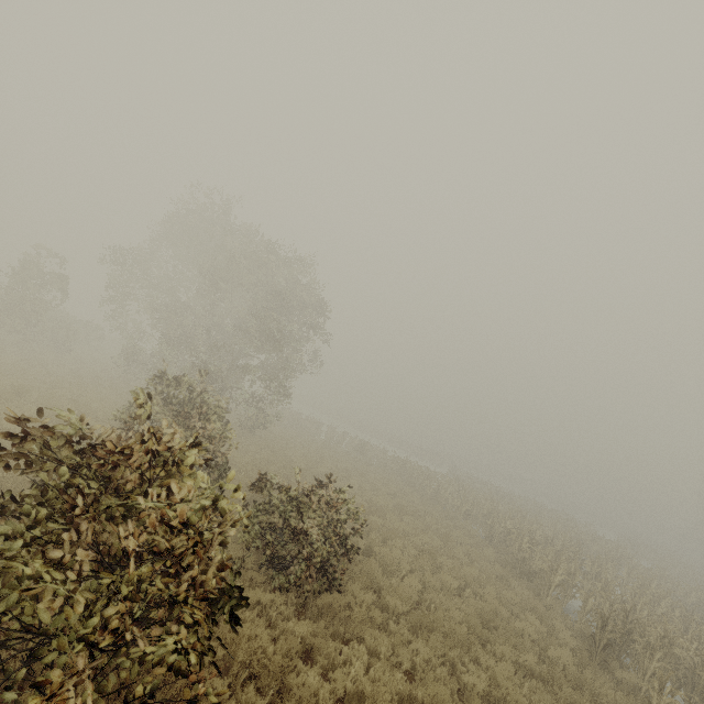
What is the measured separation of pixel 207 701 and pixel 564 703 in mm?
7284

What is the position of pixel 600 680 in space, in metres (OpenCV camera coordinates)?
(5.86, 7.76, 8.32)

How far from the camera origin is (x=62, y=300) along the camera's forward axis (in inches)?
895

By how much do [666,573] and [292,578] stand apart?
30559 mm

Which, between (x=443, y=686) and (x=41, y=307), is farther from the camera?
(x=41, y=307)

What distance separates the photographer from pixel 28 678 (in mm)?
4383

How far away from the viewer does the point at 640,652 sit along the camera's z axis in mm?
9844

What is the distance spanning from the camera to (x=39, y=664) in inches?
172

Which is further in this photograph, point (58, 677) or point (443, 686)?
point (443, 686)

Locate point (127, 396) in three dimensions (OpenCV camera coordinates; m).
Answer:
(-12.48, 2.47, 19.53)

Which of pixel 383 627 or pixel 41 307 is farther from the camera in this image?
pixel 41 307

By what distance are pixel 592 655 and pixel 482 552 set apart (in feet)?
20.8

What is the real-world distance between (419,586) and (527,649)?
9.81 ft

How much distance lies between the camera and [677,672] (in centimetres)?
1018

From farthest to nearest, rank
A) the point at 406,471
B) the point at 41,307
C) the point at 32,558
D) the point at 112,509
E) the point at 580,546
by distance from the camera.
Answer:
1. the point at 406,471
2. the point at 41,307
3. the point at 580,546
4. the point at 112,509
5. the point at 32,558

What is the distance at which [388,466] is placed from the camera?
96.5 ft

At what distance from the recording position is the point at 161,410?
9781 millimetres

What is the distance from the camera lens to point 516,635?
925 centimetres

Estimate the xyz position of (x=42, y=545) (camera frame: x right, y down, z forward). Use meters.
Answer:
(-3.13, 1.95, 3.56)

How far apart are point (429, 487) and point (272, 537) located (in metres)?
18.6

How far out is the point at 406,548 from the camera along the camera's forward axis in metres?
13.6

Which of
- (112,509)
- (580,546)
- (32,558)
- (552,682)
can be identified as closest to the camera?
(32,558)
